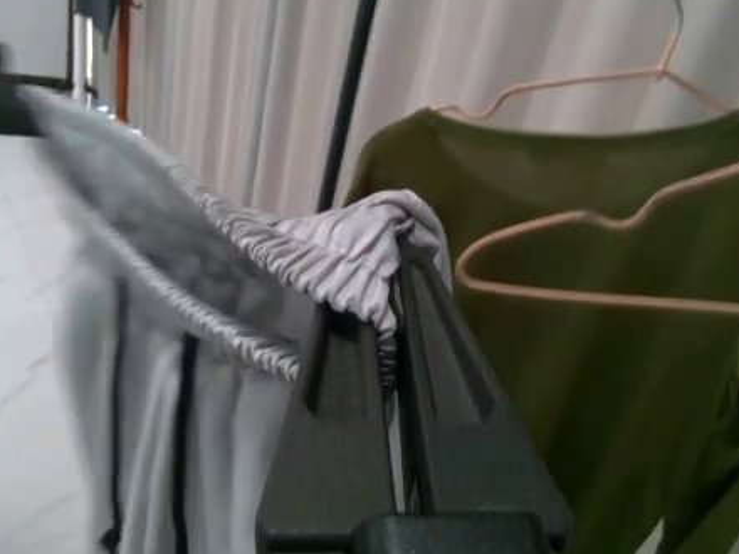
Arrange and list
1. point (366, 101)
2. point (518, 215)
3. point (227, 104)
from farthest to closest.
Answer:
1. point (227, 104)
2. point (366, 101)
3. point (518, 215)

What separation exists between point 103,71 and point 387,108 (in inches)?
90.48

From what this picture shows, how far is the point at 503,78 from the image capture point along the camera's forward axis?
122.3 centimetres

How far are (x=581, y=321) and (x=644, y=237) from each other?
0.088 metres

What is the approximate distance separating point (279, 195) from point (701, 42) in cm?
140.0

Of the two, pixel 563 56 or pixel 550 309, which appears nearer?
pixel 550 309

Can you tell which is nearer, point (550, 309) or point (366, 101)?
point (550, 309)

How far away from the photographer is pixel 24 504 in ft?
3.637

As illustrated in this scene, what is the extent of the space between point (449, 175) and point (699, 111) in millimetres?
695

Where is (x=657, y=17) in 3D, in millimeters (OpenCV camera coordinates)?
(493, -446, 950)

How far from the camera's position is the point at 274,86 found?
1.883 m

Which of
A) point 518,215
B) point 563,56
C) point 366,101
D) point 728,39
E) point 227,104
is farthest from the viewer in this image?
point 227,104

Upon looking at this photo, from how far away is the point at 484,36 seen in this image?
1241mm

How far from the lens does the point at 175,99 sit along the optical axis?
2.550m

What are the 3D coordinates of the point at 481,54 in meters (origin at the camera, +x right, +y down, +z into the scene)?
(0.255, -0.512, 1.256)

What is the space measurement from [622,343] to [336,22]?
142.2 centimetres

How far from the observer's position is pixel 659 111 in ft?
3.210

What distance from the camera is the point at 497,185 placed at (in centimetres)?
44.4

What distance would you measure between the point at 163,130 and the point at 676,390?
270.8 cm

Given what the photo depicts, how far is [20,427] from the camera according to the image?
128.1 centimetres

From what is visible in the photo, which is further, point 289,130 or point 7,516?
point 289,130

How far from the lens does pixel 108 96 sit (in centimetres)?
303.7

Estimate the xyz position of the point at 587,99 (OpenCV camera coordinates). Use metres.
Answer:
(0.423, -0.347, 1.080)
